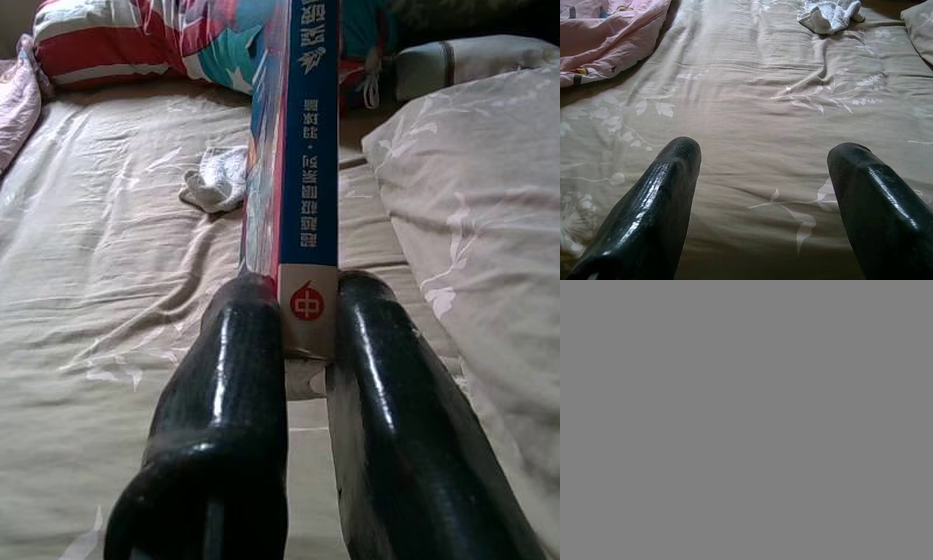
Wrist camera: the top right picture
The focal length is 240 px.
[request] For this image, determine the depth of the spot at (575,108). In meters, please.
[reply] ~0.412 m
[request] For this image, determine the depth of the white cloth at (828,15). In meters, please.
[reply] ~0.629 m
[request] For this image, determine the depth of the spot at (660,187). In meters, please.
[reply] ~0.064 m
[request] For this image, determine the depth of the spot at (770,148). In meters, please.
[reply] ~0.392 m
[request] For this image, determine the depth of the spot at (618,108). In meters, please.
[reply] ~0.422 m
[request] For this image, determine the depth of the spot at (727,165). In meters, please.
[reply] ~0.368 m
